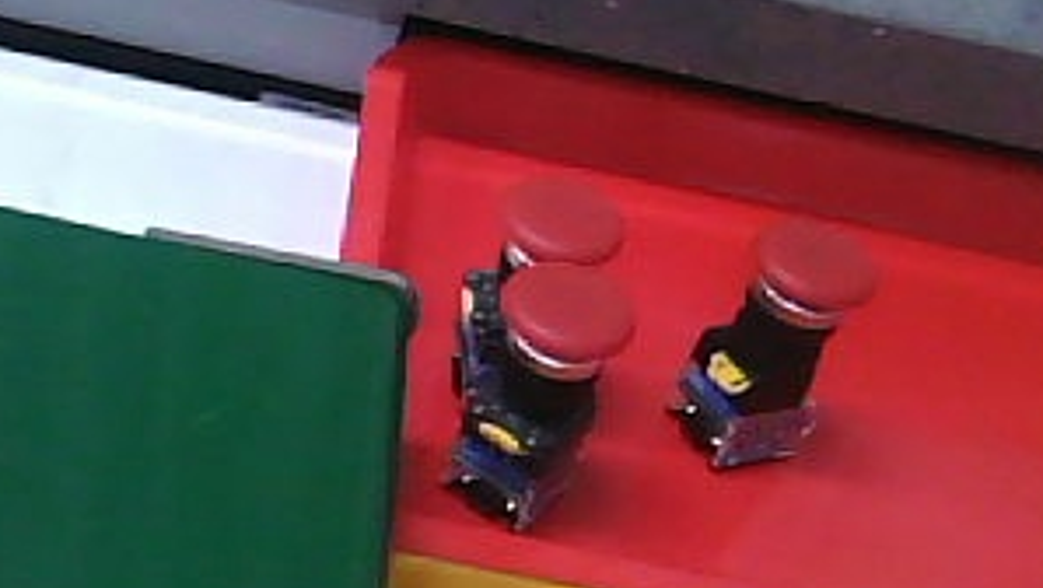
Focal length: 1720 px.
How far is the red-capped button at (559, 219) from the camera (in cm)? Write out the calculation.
True size ≈ 3.5 cm
Opposite edges: (504, 216), (619, 224)
Size in the image = √((619 − 504)² + (224 − 216)²) = 115 px
Distance from the camera = focal length × true size ÷ size in the image = 1720 × 3.5 ÷ 115 = 52.3 cm
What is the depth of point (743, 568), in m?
0.522
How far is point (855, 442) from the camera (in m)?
0.572
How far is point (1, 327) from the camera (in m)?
0.445
